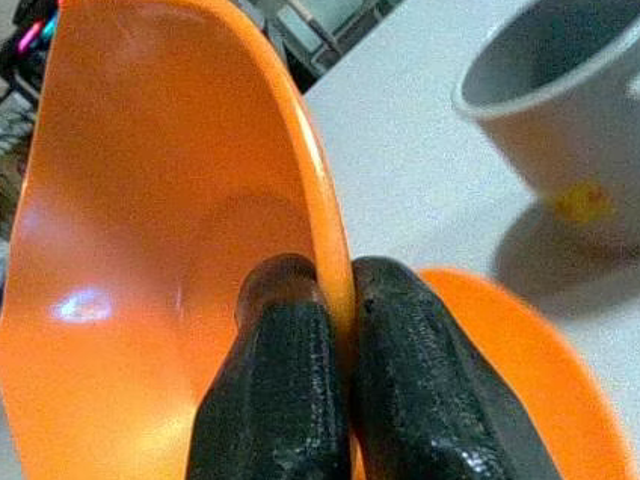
Find the distance between the white mug near (604, 109) and the camera. Round it. Answer: approximately 18 centimeters
Find the distance between the surface at (621, 165) and the camera. Round it. Answer: approximately 20 centimeters
Find the distance between the surface at (270, 280) and the camera. Round it. Answer: approximately 8 centimeters
Find the distance between the surface at (414, 338) and the camera. Round it. Answer: approximately 7 centimeters
Find the distance between the surface at (343, 254) and the camera. Round it. Answer: approximately 8 centimeters
Find the distance between the surface at (584, 127) and the camera. Round it. Answer: approximately 19 centimeters
At what distance from the camera does the surface at (55, 154) appear? Round it. Answer: approximately 19 centimeters
How much distance separates the camera from the surface at (489, 384)? Round it. Answer: approximately 7 centimeters
